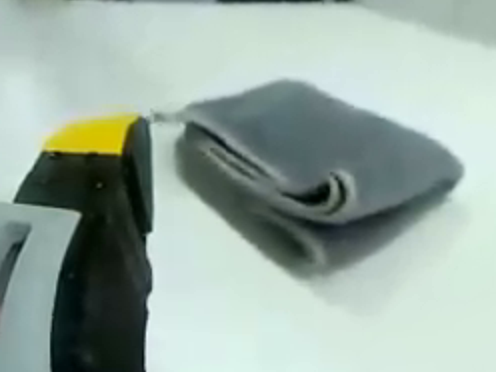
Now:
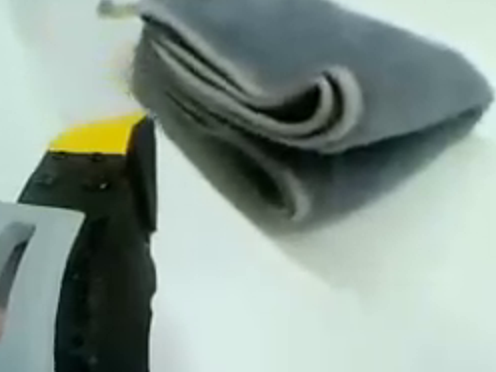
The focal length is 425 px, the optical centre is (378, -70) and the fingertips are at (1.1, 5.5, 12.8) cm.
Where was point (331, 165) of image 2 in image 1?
[340, 229]
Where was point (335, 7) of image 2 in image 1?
[337, 101]
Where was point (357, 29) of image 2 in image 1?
[355, 122]
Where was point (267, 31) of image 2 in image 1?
[283, 126]
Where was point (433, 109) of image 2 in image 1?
[415, 186]
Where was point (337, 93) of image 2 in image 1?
[341, 188]
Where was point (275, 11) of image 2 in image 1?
[288, 107]
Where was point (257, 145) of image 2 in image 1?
[285, 218]
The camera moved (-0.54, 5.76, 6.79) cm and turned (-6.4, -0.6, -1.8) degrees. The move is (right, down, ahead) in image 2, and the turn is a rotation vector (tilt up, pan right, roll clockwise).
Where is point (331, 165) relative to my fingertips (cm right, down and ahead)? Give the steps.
In image 1: (340, 229)
Lens distortion: too large to triangulate
Depth by eye ≈ 19.3 cm
Right of the camera ≈ -2.4 cm
Down from the camera ≈ 12.1 cm
From the fingertips = (right, down, depth) − fingertips = (-2.4, 12.1, 19.3) − (1.1, 5.5, 12.8) = (-3.5, 6.6, 6.5) cm
Is that point where the fingertips would close? no
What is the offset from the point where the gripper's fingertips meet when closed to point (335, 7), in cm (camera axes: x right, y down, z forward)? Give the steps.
In image 1: (337, 101)
Lens distortion: too large to triangulate
Depth by eye ≈ 32.4 cm
Right of the camera = (x − centre x) × depth ÷ focal length = (335 − 378) × 32.4 ÷ 425 = -3.3 cm
Down from the camera = (y − centre y) × depth ÷ focal length = (7 − (-70)) × 32.4 ÷ 425 = 5.9 cm
From the fingertips = (right, down, depth) − fingertips = (-3.3, 5.9, 32.4) − (1.1, 5.5, 12.8) = (-4.4, 0.4, 19.6) cm
Is that point where the fingertips would close? no
